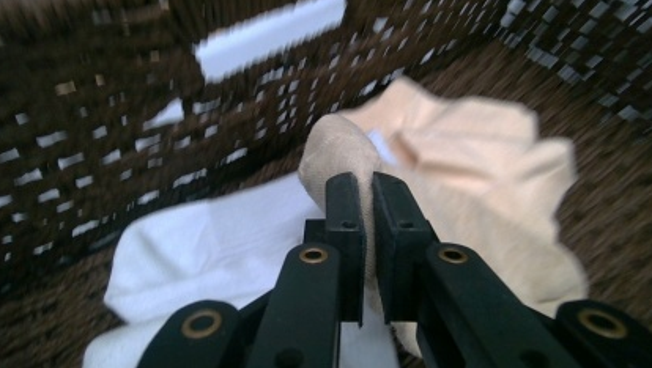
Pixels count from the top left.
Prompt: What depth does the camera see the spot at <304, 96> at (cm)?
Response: 18.7 centimeters

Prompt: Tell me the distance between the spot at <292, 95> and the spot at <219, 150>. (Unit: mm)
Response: 48 millimeters

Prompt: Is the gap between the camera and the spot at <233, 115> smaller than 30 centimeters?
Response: Yes

